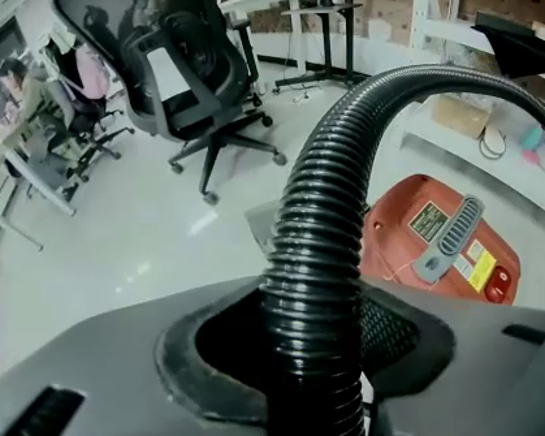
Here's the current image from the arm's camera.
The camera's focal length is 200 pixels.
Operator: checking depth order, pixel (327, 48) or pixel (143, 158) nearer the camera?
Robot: Comparing how far pixel (327, 48) and pixel (143, 158) are from the camera, the nearer is pixel (327, 48).
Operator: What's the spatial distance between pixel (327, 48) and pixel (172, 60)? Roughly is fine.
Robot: Pixel (172, 60) lies at a distance from pixel (327, 48) of about 1168 millimetres.
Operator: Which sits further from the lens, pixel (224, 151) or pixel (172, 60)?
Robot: For pixel (172, 60) versus pixel (224, 151), the deeper object is pixel (224, 151).
